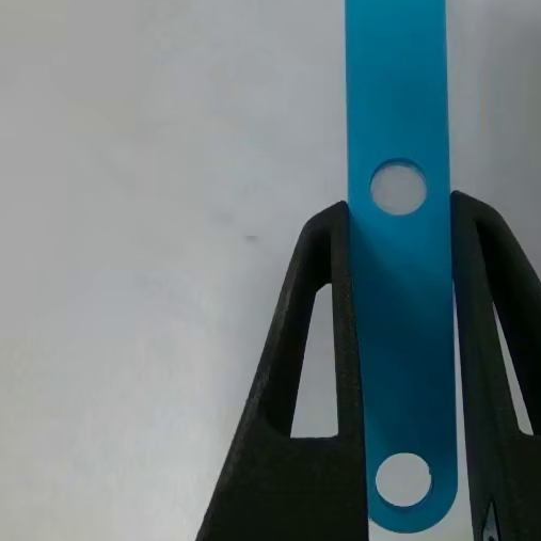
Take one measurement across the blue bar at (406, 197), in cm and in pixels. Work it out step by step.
Physical size ≈ 1.9 cm
Edge pixels: (348, 199), (448, 197)
Apparent size = √((448 - 348)² + (199 - 197)²) = 100 px
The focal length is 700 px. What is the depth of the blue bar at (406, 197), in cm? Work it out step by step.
Distance from the camera = focal length × physical size / apparent size = 700 × 1.9 / 100 = 13.3 cm
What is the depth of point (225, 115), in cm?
16.7
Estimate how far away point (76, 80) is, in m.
0.168
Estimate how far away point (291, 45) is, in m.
0.168
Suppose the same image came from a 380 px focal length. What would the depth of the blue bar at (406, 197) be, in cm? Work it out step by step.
Distance from the camera = focal length × physical size / apparent size = 380 × 1.9 / 100 = 7.2 cm
